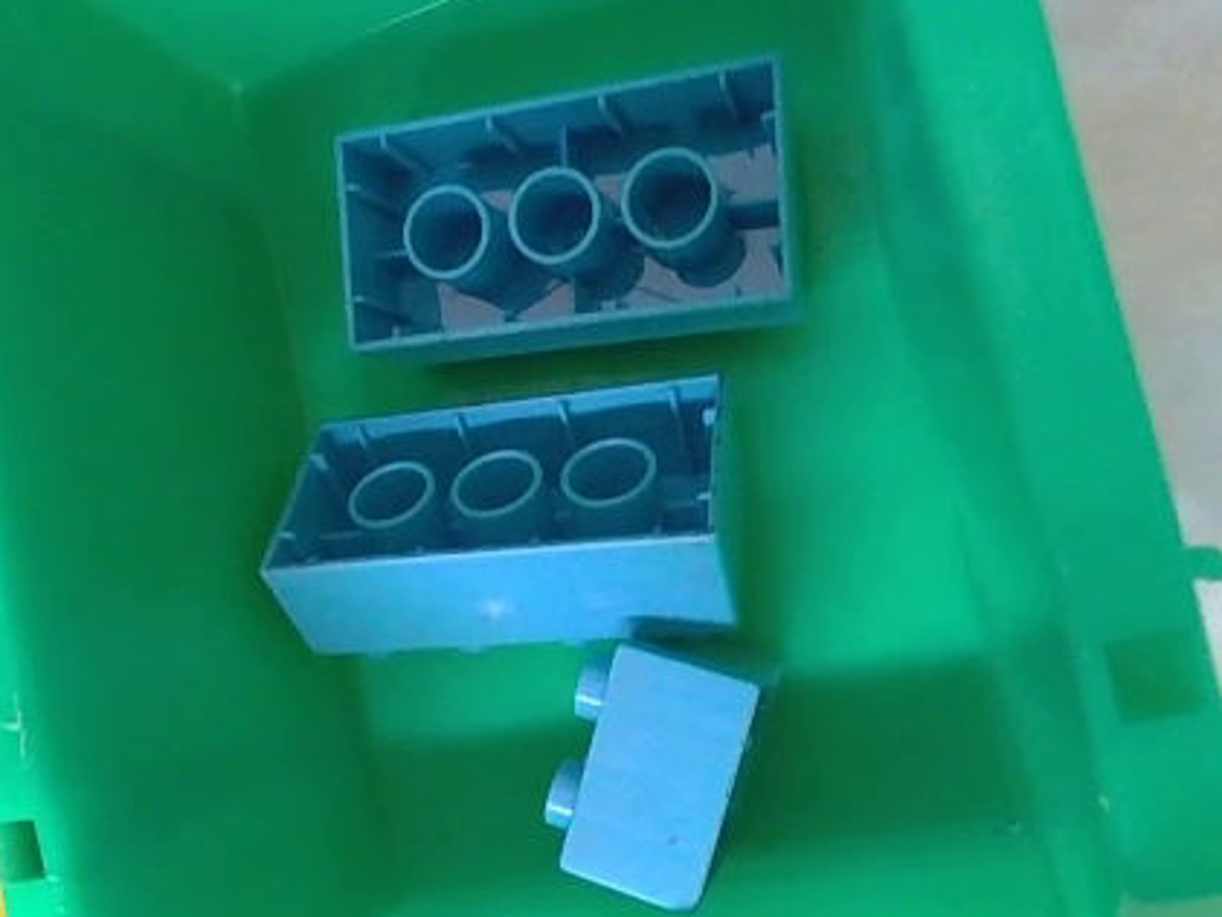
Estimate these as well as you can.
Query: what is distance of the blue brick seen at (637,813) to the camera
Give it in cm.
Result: Depth: 14.8 cm.
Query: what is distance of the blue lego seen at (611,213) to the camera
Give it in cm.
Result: Depth: 16.0 cm.
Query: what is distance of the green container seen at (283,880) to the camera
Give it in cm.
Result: Depth: 16.1 cm.
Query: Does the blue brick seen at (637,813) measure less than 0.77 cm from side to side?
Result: No.
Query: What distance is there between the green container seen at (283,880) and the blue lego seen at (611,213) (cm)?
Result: Around 10.5 cm, point to point.
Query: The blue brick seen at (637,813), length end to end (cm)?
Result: I'd guess 3.1 cm.
